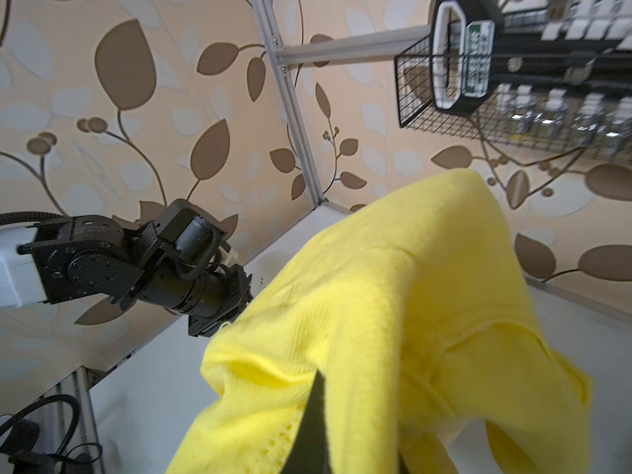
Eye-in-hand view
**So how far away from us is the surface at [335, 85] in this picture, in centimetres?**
About 62.5 centimeters

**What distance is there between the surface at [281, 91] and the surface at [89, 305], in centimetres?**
About 66.6 centimeters

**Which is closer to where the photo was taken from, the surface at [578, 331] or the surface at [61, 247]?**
The surface at [61, 247]

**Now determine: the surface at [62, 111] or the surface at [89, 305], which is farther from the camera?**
The surface at [89, 305]

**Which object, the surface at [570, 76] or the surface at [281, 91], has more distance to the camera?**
The surface at [281, 91]

